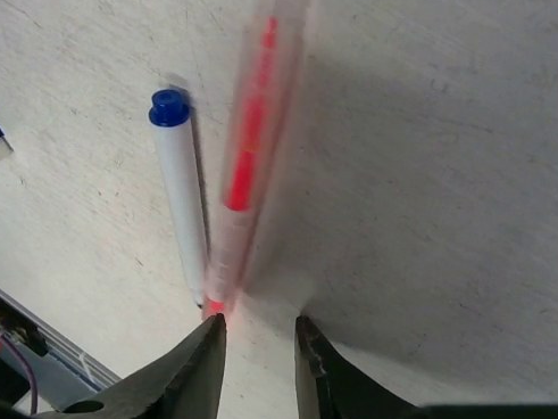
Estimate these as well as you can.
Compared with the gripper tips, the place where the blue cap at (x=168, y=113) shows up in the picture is higher.
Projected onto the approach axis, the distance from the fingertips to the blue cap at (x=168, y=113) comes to 17 mm.
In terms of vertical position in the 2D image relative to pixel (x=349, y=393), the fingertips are further up.
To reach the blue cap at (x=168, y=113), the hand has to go left.
